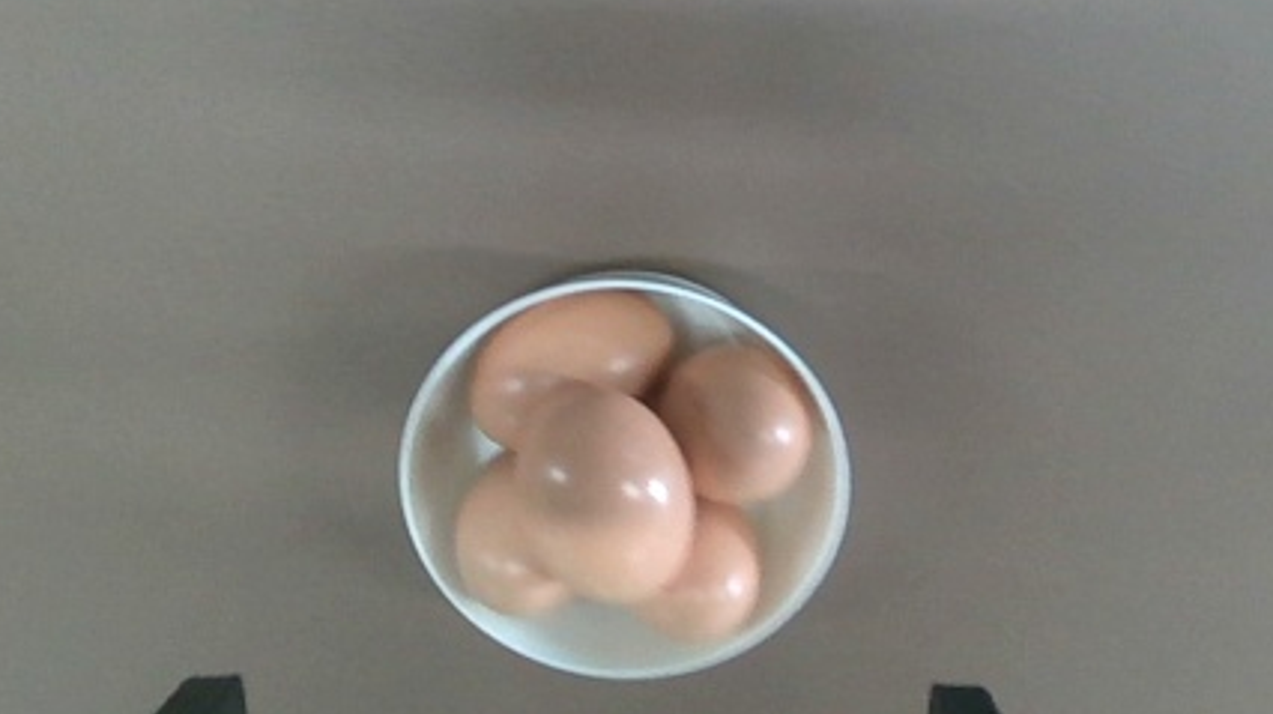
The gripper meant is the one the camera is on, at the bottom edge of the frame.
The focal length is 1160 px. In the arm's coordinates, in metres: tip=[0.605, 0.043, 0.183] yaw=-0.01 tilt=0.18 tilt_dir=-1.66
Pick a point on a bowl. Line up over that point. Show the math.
Bowl: at (587, 637)
Spot straight below the gripper: (638, 347)
Offset right in the image ≈ -0.016 m
Offset up in the image ≈ -0.088 m
Image right, in the arm's axes = (cos(yaw), sin(yaw)) = (cos(-0.01), sin(-0.01)) = (1.000, -0.010)
Image up, in the arm's axes = (-sin(yaw), cos(yaw)) = (0.010, 1.000)
Move = offset right × image right + offset up × image up = -0.016 × (1.000, -0.010) + (-0.088) × (0.010, 1.000) = (-0.017, -0.088) m
New position = tip + move = (0.605, 0.043) + (-0.017, -0.088) = (0.588, -0.045) m
Length of the move = √((-0.017)² + (-0.088)²) = 0.090 m
Lined up already (within 0.02 m)? 0.090 ≥ 0.02, so no
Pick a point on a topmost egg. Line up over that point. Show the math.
Topmost egg: at (605, 339)
Spot straight below the gripper: (638, 347)
Offset right in the image ≈ -0.008 m
Offset up in the image ≈ 0.003 m
Image right, in the arm's axes = (cos(yaw), sin(yaw)) = (cos(-0.01), sin(-0.01)) = (1.000, -0.010)
Image up, in the arm's axes = (-sin(yaw), cos(yaw)) = (0.010, 1.000)
Move = offset right × image right + offset up × image up = -0.008 × (1.000, -0.010) + 0.003 × (0.010, 1.000) = (-0.008, 0.003) m
New position = tip + move = (0.605, 0.043) + (-0.008, 0.003) = (0.597, 0.046) m
Length of the move = √((-0.008)² + 0.003²) = 0.009 m
Lined up already (within 0.02 m)? 0.009 < 0.02, so yes
